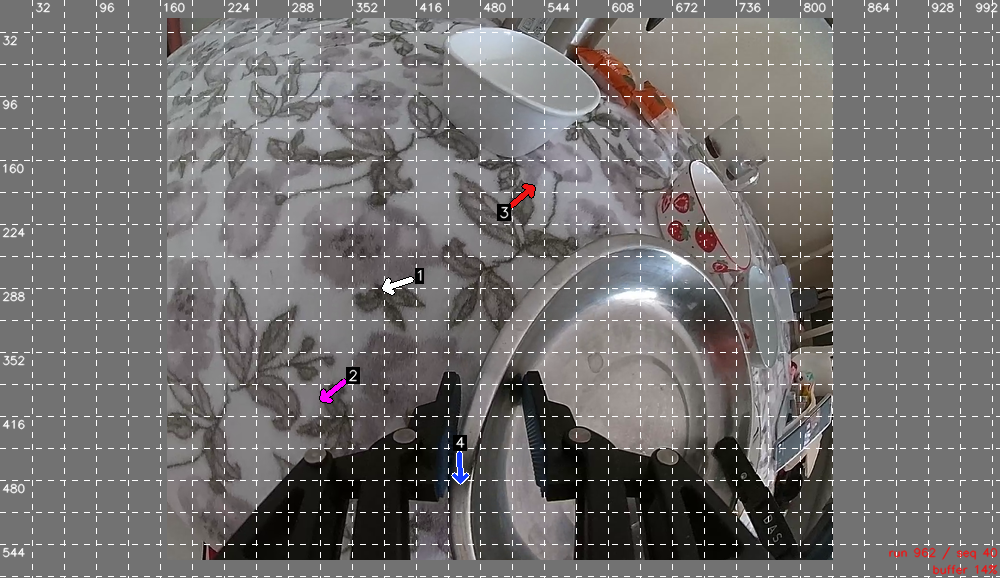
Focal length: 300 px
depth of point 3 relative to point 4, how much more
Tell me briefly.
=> Roughly 12.5 cm farther from the camera.
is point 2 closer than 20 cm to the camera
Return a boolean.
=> true
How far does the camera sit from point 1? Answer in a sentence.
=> The camera is 14.4 cm from point 1.
